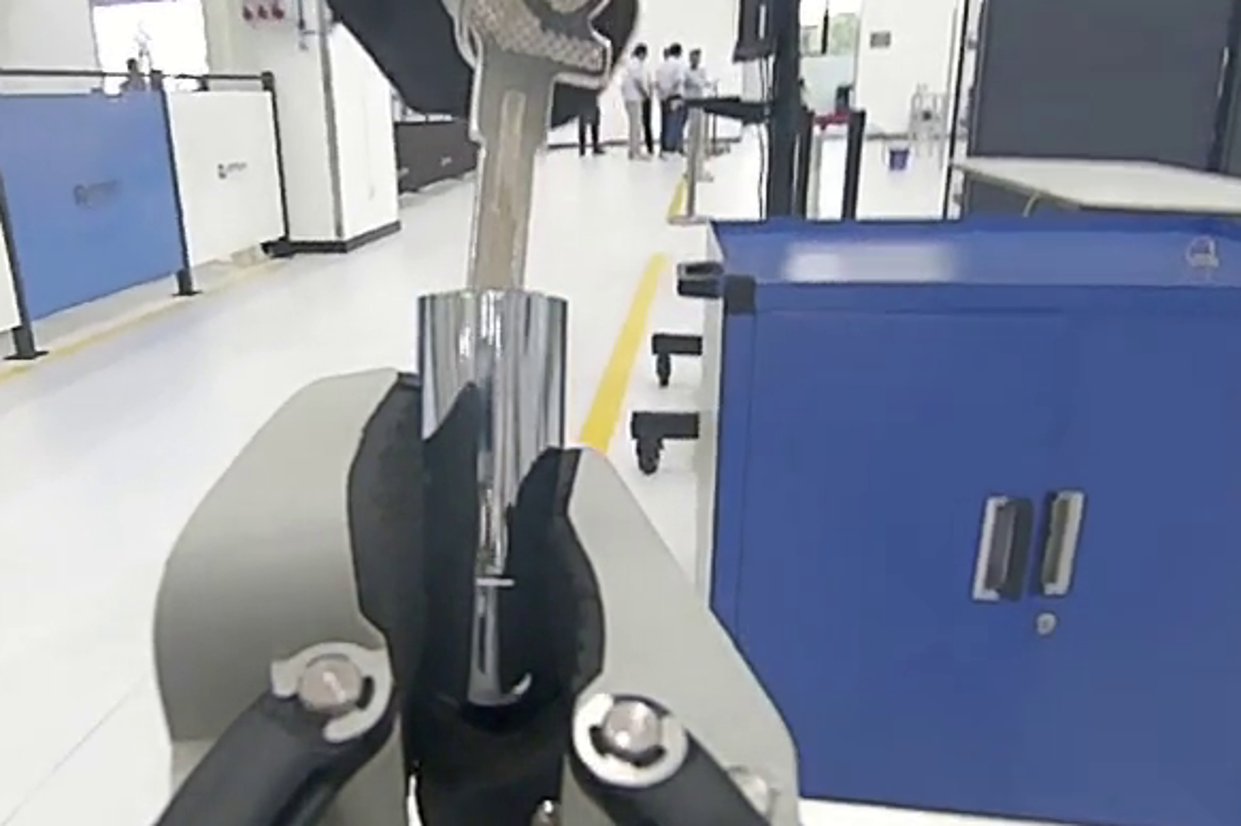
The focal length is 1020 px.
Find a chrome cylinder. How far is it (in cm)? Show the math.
Pixel: (492, 350)
Opposite edges: (491, 290), (491, 703)
Apparent size = 703 - 290 = 413 px
Physical size ≈ 4.9 cm
Distance from the camera = focal length * physical size / apparent size = 1020 * 4.9 / 413 = 12.1 cm
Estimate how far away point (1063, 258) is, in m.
1.039
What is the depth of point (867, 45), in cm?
624.1
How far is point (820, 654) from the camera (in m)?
1.116
